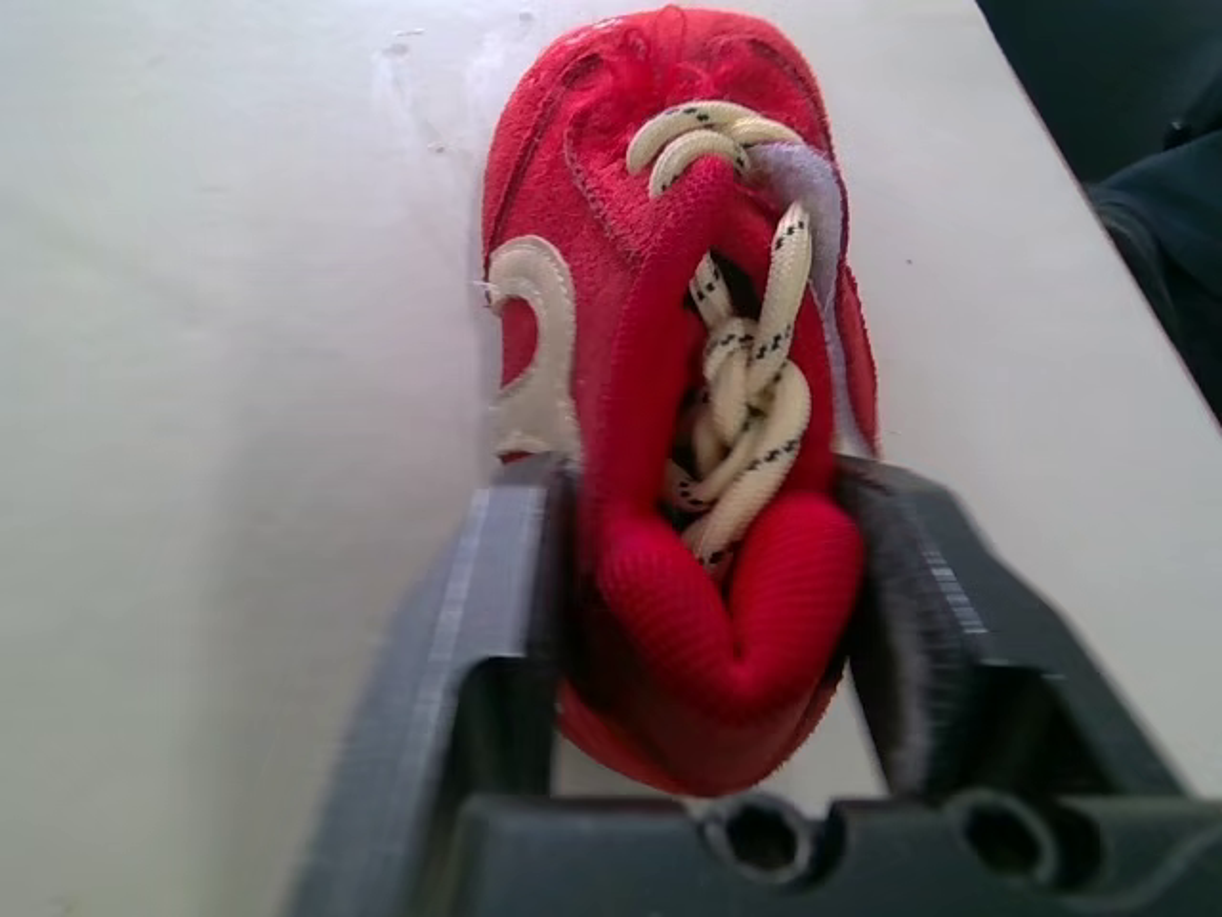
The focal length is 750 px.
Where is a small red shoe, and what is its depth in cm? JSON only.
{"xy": [673, 285], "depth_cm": 8.9}
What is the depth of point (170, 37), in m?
0.167
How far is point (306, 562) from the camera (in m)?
0.115
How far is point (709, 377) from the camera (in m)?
0.088
